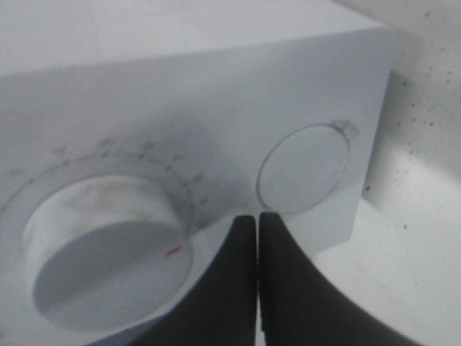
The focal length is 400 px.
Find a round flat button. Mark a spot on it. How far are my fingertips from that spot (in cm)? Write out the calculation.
Where the fingertips would meet: pixel (248, 244), depth ≈ 12.0 cm
Round flat button: pixel (303, 169), depth ≈ 12.0 cm
Forward = object depth - fingertip depth = 12.0 - 12.0 = 0.0 cm
Right of the fingertips ≈ 1.7 cm
Down from the fingertips ≈ -2.2 cm
Total distance = √(forward² + right² + down²) = √(0.0² + 1.7² + (-2.2)²) = 2.8 cm
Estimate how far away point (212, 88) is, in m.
0.09
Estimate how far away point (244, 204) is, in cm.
11.8
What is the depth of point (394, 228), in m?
0.16
